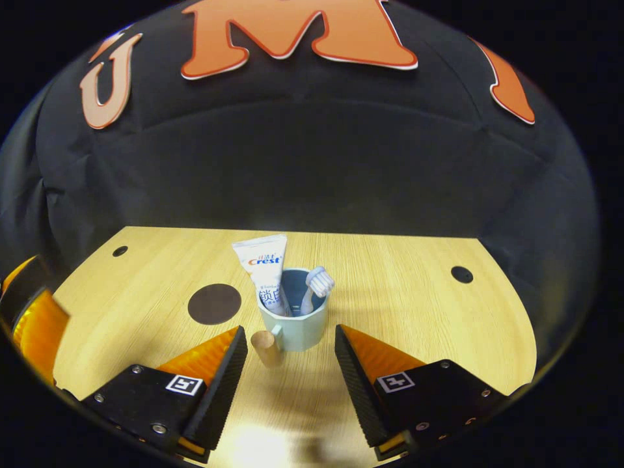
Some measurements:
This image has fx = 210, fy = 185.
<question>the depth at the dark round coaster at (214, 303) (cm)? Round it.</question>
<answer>~28 centimetres</answer>
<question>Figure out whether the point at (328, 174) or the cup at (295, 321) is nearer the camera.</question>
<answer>the cup at (295, 321)</answer>
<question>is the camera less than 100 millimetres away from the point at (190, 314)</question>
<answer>no</answer>
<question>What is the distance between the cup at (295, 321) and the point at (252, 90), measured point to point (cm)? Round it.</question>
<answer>~35 centimetres</answer>
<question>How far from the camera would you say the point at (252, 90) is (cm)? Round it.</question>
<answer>~24 centimetres</answer>
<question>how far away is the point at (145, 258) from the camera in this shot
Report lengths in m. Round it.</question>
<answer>~0.37 metres</answer>
